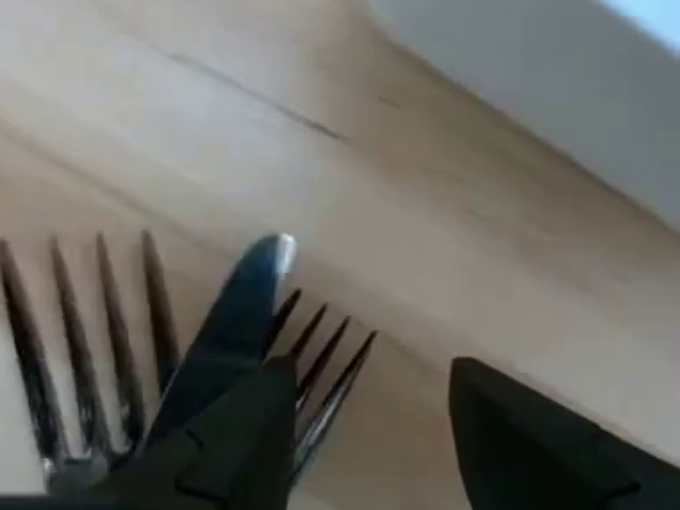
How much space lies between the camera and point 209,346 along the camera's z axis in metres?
0.11

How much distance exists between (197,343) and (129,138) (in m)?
0.04

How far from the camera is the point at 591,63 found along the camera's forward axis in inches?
4.86

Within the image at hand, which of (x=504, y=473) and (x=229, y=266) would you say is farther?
(x=229, y=266)

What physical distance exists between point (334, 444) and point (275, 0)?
91 millimetres

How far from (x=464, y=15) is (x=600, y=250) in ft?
0.19

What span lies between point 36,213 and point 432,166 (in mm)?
80

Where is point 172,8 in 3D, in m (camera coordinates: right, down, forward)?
(-0.034, -0.050, 0.117)

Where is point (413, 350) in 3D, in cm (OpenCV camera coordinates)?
(1.5, 2.0, 11.9)

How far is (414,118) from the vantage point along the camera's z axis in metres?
0.12

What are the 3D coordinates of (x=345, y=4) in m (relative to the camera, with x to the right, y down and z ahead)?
(0.001, -0.051, 0.120)

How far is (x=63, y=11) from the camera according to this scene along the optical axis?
0.12 meters

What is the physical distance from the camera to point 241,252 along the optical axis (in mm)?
117

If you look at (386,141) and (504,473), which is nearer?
(504,473)

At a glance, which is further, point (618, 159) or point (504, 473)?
point (618, 159)

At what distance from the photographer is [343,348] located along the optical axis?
11.8 cm

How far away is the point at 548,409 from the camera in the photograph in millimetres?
82

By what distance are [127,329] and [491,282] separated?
0.246 ft

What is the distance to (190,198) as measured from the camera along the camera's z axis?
11.6cm

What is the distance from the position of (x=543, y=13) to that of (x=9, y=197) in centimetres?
11.5

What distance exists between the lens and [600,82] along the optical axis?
12.3 cm
